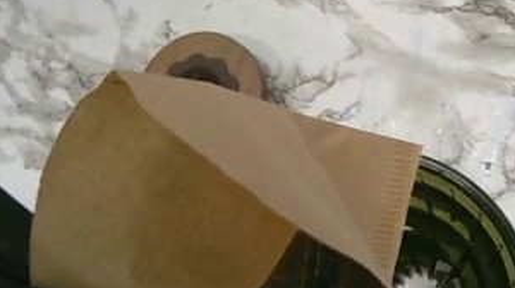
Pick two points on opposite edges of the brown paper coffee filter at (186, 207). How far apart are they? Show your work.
True size: about 6.7 cm
Edges: (47, 166), (391, 269)
Size in the image = sqrt((391 - 47)^2 + (269 - 166)^2) = 359 px
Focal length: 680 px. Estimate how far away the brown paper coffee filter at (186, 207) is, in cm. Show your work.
Distance = focal length * true size / size in the image = 680 * 6.7 / 359 = 12.7 cm
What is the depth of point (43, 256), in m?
0.124
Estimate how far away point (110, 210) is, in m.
0.127
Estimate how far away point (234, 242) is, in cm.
13.3
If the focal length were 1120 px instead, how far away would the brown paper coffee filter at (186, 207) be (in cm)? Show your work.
Distance = focal length * true size / size in the image = 1120 * 6.7 / 359 = 20.9 cm
